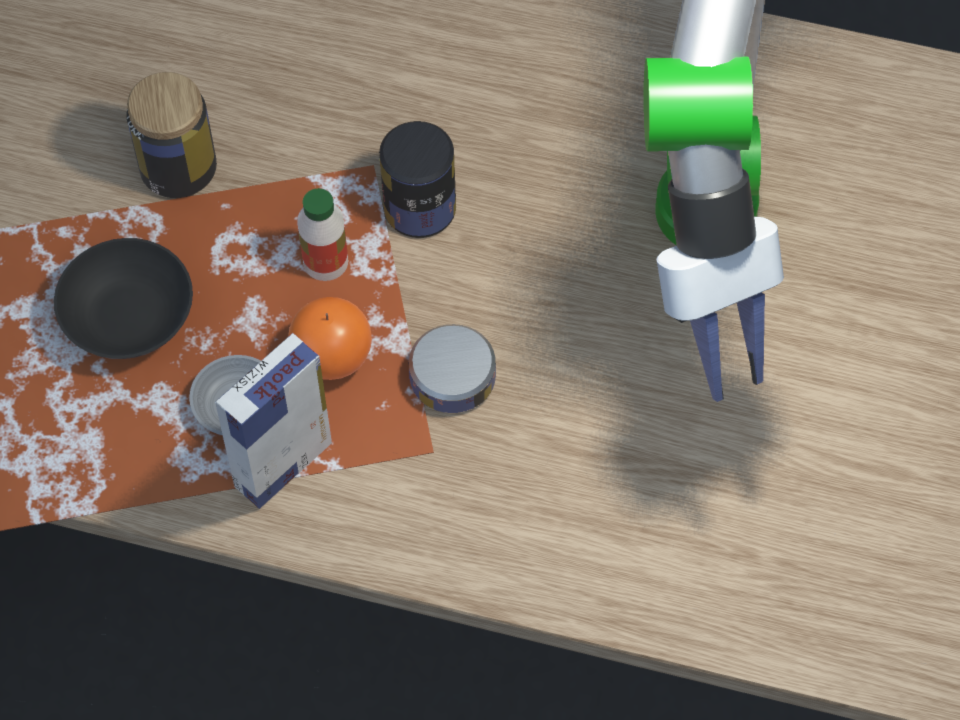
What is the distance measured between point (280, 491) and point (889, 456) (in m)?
0.590

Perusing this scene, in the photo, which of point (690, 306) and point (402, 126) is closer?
point (690, 306)

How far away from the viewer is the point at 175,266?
2466 mm

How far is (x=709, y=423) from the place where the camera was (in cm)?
240.9

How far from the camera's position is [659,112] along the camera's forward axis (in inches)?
80.75

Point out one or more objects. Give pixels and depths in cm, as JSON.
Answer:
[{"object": "bottle", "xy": [322, 236], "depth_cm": 241.8}, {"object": "bowl", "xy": [123, 298], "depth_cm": 247.8}]

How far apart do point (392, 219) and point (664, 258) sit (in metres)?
0.442

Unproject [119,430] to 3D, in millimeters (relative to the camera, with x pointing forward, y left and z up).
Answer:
(2412, 352, -69)

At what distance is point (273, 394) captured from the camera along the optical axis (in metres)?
2.227

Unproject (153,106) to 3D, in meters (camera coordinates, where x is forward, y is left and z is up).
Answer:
(2.447, 0.324, 0.251)

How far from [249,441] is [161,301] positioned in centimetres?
28.5

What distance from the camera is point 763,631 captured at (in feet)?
7.560

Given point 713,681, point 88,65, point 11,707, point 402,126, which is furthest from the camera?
point 11,707

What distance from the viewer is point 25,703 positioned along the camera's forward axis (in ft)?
10.741

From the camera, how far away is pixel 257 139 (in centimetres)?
257.4

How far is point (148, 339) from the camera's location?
245.5 centimetres

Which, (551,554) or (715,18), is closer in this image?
(715,18)

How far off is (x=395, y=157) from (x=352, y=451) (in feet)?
0.961
